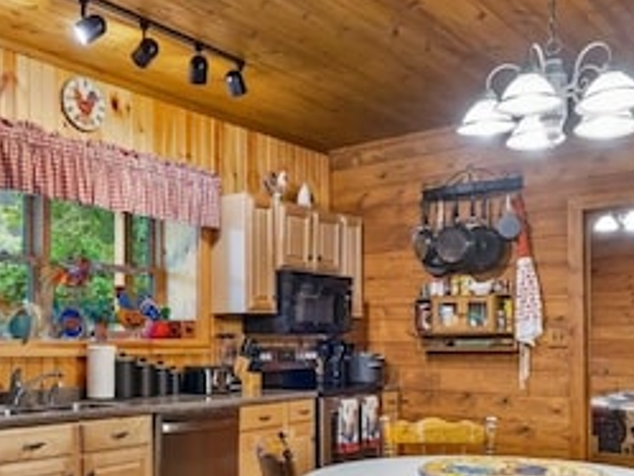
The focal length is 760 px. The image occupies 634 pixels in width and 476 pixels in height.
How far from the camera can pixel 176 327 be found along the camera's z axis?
4591 millimetres

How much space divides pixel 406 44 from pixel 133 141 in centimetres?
164

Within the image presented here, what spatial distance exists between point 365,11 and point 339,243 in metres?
2.11

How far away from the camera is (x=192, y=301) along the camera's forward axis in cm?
471

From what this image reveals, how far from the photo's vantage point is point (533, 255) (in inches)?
195

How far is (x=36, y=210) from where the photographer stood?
398cm

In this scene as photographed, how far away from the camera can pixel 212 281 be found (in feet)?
15.8

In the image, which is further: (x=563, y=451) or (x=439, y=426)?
(x=563, y=451)

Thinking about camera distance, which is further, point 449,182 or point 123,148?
point 449,182

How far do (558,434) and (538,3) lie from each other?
8.47ft

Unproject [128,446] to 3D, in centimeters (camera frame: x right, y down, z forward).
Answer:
(-89, 98, 344)

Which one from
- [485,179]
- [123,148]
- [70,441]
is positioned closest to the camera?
[70,441]

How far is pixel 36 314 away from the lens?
3806mm

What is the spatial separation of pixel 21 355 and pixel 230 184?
6.32 feet

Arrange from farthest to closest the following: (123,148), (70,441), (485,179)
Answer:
(485,179)
(123,148)
(70,441)

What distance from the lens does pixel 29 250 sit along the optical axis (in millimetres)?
3935

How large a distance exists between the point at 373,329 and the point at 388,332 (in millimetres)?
129

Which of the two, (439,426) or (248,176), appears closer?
(439,426)

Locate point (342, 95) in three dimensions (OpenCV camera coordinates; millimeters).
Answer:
(135, -821, 4690)

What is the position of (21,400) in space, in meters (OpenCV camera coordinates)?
(-1.42, 0.78, 3.50)

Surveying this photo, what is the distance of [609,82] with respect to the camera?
2398 mm

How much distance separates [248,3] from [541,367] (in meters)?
2.86

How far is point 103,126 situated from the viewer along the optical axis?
170 inches
